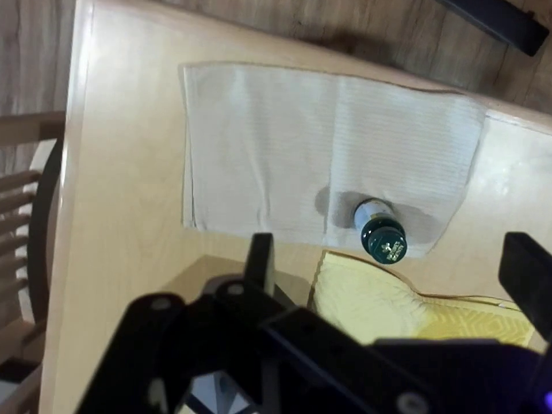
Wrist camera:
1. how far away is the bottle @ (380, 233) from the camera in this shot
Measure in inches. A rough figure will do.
17
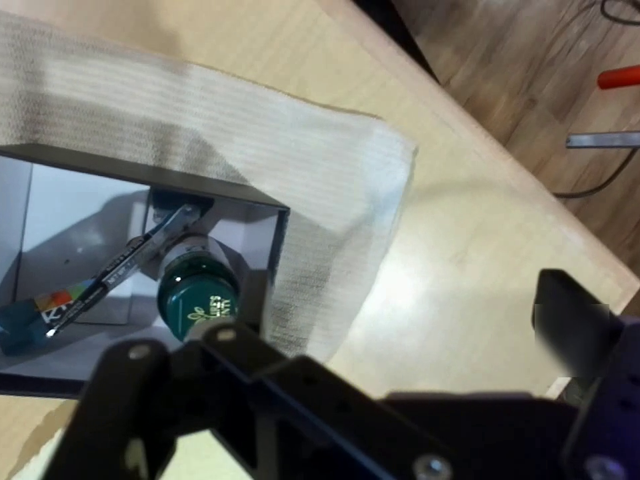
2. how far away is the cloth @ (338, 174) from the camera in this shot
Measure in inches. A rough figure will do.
15
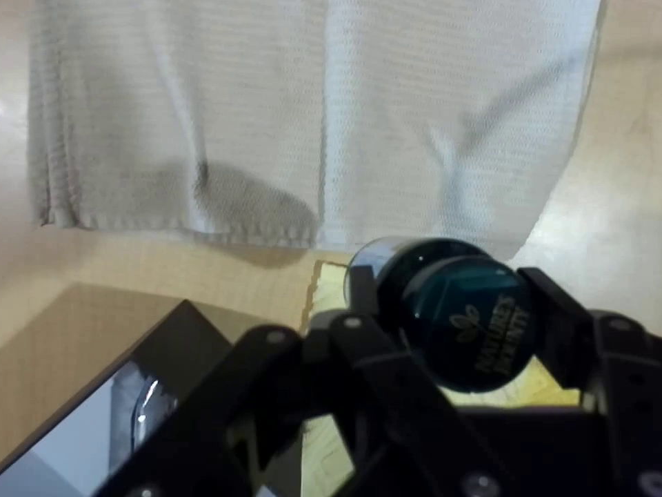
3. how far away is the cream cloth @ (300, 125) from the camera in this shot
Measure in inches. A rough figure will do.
13
